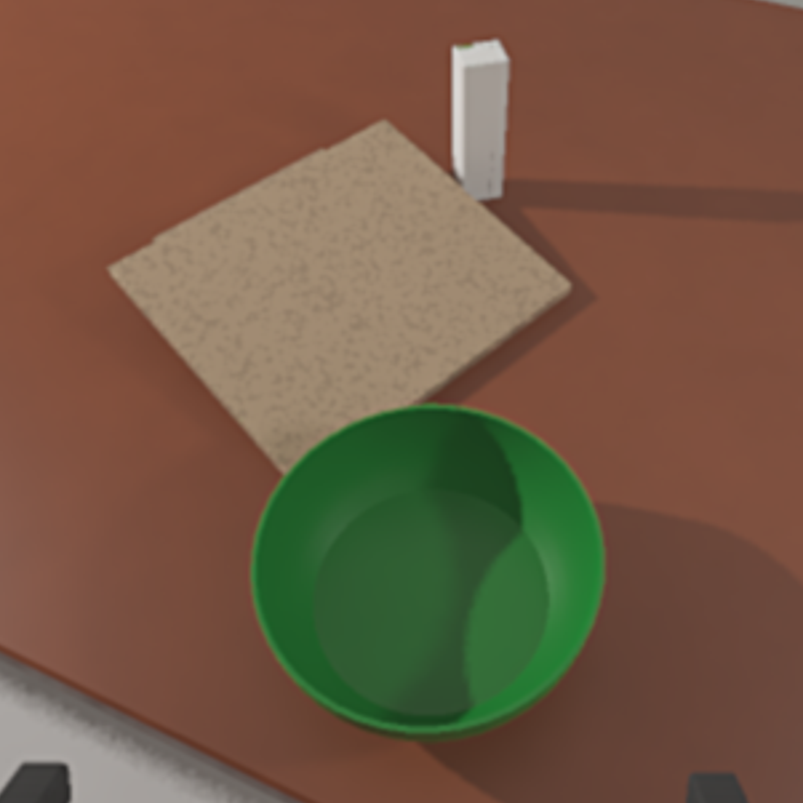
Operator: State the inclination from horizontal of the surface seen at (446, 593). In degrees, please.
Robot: 0 deg
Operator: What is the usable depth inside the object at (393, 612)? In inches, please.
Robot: 1.5 in
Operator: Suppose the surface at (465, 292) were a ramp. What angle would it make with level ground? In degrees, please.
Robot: 9 deg
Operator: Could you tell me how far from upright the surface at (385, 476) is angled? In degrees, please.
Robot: 35 deg
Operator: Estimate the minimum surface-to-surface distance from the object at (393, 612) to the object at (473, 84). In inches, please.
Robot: 6.5 in
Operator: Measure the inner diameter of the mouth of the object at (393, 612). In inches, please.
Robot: 4.5 in
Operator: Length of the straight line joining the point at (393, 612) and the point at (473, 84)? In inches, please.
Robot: 9.6 in
